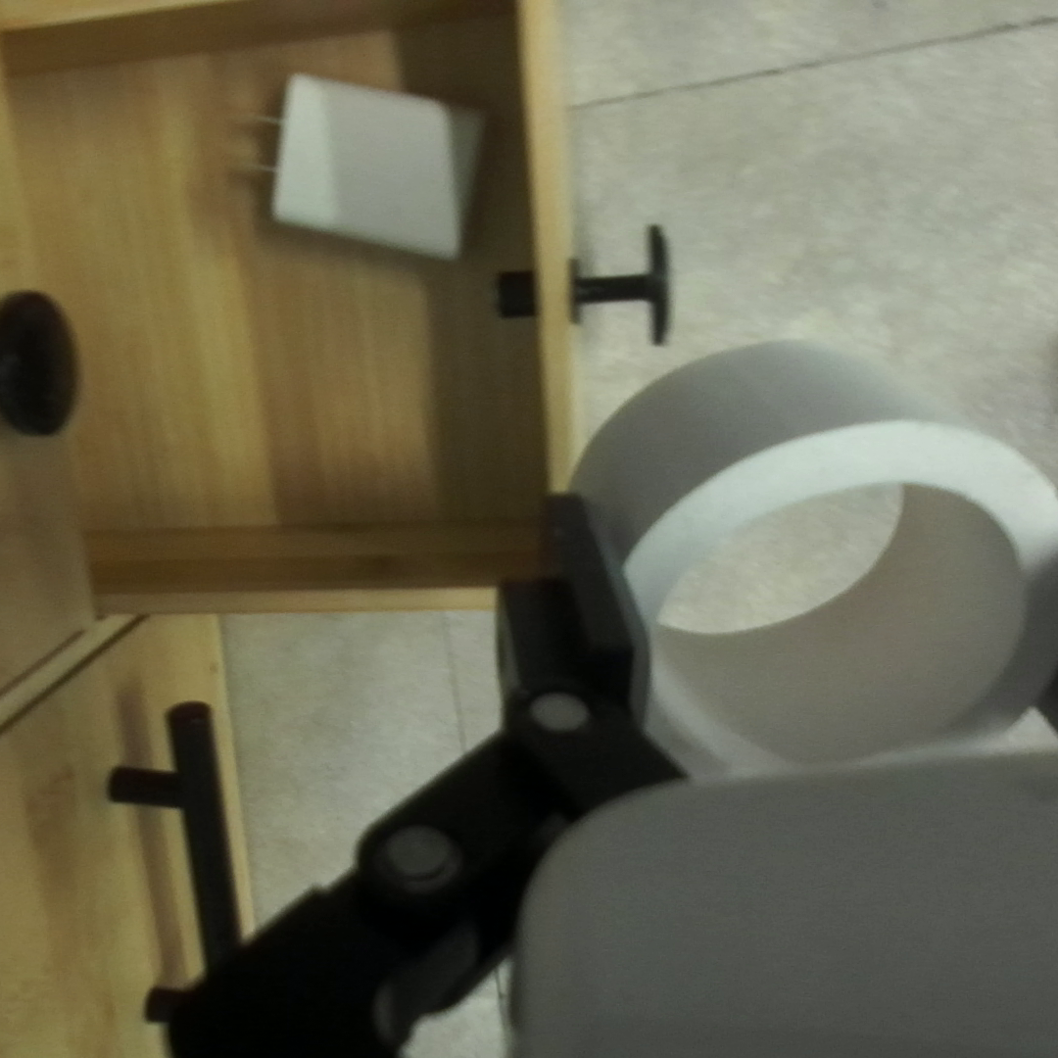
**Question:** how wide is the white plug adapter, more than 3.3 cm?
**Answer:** Yep

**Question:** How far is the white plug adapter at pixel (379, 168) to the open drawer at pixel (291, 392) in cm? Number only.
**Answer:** 7.5

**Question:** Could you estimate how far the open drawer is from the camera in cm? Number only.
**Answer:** 32.4

